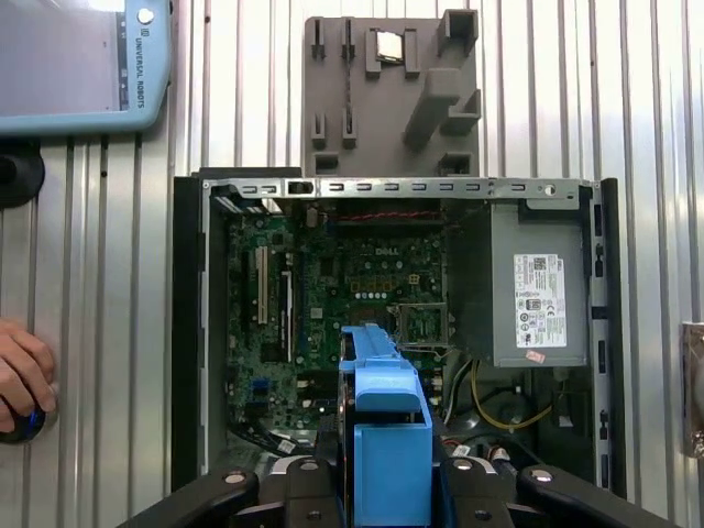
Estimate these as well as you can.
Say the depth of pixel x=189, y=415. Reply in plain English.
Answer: I'd say 335 mm.
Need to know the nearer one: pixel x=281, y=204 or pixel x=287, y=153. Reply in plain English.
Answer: That's pixel x=281, y=204.
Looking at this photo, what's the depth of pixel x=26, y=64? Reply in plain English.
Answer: Somewhere near 494 mm.
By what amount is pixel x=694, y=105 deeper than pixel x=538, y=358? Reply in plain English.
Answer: It's 183 mm deeper.
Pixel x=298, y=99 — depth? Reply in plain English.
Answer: Roughly 527 mm.
